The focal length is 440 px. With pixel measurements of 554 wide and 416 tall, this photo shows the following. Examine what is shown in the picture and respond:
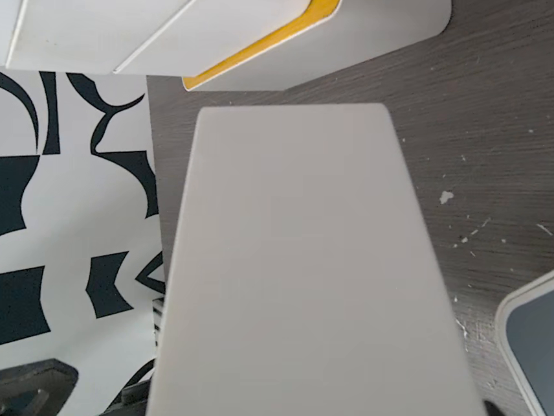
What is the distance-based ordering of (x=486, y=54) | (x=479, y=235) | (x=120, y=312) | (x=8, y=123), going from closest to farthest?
(x=486, y=54) < (x=479, y=235) < (x=8, y=123) < (x=120, y=312)

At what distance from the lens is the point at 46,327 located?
74.8cm

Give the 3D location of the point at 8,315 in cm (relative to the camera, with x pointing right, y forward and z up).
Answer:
(-38.6, 72.4, -14.4)

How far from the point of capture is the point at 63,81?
0.740 m

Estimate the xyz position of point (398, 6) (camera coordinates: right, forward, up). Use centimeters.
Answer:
(6.7, 22.2, 10.2)

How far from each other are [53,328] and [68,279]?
71 mm

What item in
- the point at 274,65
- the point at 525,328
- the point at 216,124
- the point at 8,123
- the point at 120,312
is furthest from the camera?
the point at 120,312

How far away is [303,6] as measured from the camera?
21.9cm

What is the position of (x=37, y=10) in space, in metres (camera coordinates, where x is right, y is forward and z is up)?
(-0.098, 0.195, 0.078)

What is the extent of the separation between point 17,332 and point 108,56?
0.597 meters

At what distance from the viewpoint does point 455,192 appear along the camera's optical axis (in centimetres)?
26.6

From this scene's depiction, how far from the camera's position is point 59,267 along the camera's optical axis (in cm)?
75.3

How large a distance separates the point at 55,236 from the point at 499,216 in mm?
691

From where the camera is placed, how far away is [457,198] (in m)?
0.266

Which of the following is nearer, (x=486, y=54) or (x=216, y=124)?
(x=216, y=124)

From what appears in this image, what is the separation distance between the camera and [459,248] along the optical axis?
0.884 feet

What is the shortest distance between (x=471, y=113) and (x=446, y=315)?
7.77 inches

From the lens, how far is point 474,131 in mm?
248

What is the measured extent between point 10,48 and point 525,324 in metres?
0.281

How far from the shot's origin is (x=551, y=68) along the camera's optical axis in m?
0.203

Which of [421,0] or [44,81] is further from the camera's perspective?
[44,81]

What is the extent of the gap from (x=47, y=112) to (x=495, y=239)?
70.3 centimetres

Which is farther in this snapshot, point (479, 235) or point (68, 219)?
point (68, 219)
